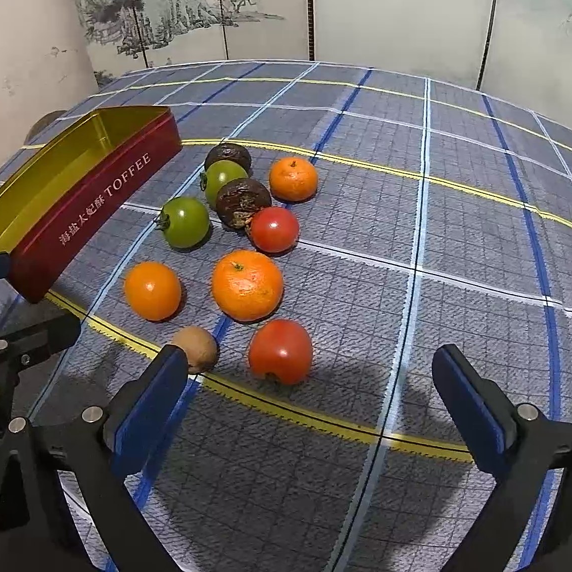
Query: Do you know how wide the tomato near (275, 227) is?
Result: 3 centimetres
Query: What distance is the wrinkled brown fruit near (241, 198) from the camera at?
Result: 20 centimetres
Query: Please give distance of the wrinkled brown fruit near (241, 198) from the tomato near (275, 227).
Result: 3 centimetres
